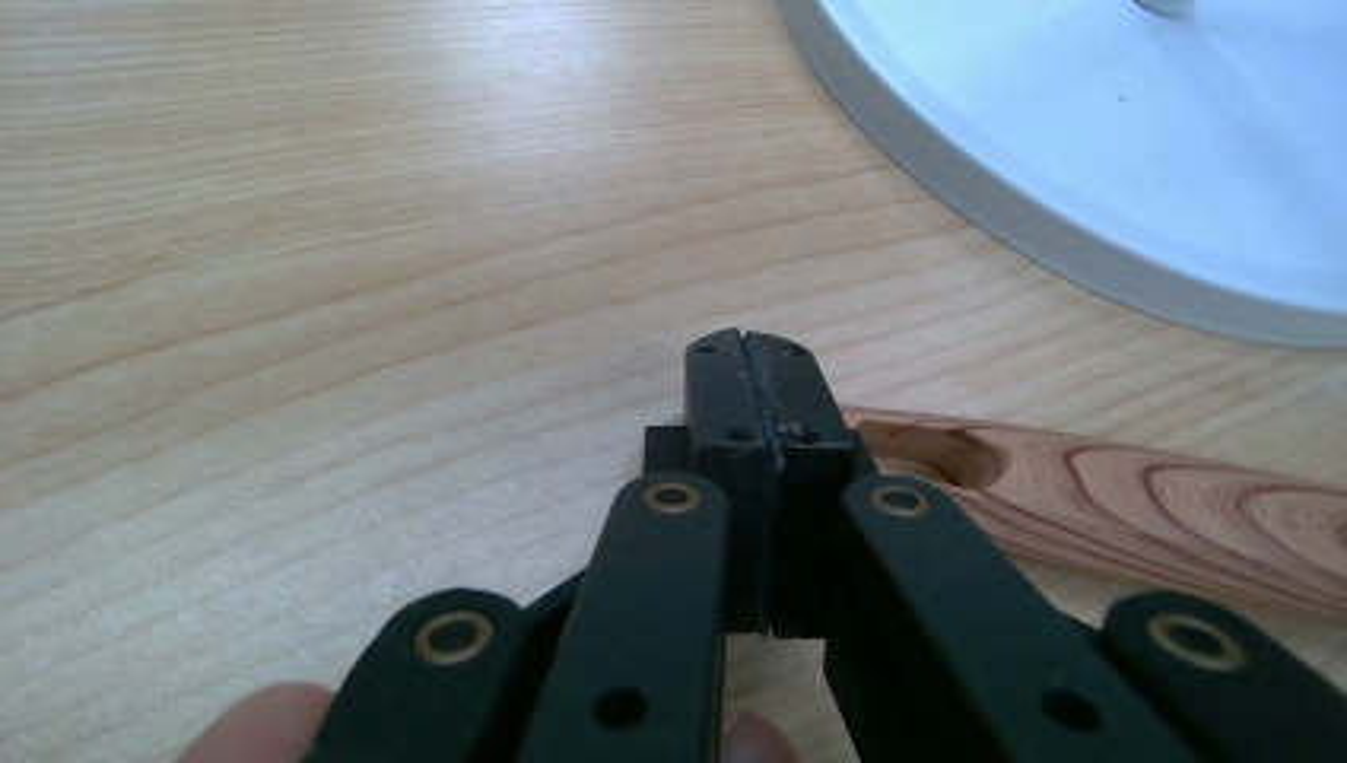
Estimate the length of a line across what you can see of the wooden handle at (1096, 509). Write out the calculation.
Real size ≈ 1.9 cm
Edge pixels: (1085, 568), (1110, 443)
Size in pixels = √((1110 - 1085)² + (568 - 443)²) = 127 px
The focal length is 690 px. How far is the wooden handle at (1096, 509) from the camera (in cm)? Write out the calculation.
Distance from the camera = focal length × real size / size in pixels = 690 × 1.9 / 127 = 10.3 cm
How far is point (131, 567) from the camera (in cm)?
8.8
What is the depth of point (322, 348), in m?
0.107
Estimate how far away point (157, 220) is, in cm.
11.2
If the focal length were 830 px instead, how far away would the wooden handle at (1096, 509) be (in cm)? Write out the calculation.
Distance from the camera = focal length × real size / size in pixels = 830 × 1.9 / 127 = 12.4 cm
